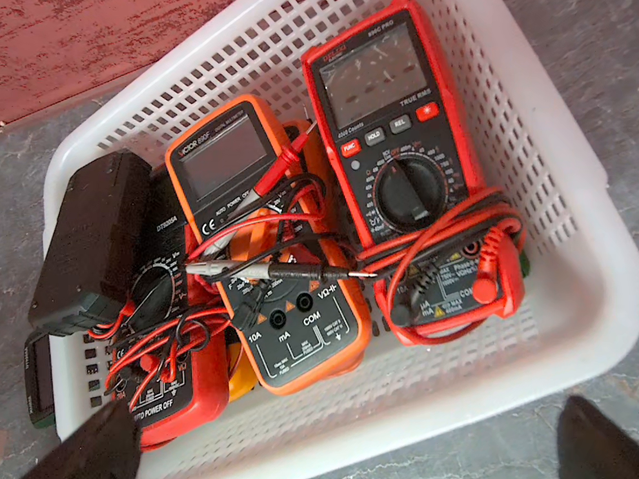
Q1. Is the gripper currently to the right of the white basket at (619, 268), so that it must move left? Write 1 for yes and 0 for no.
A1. 0

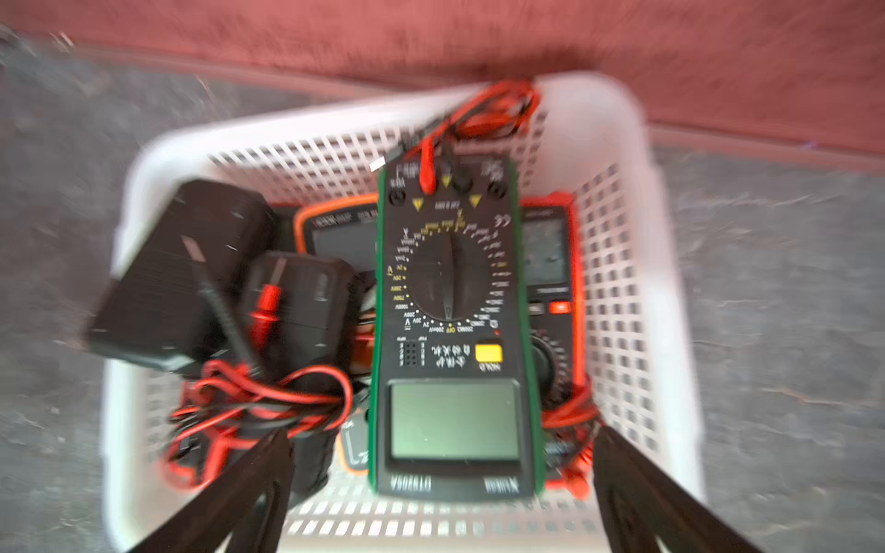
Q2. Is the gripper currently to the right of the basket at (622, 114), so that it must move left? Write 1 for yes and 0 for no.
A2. 0

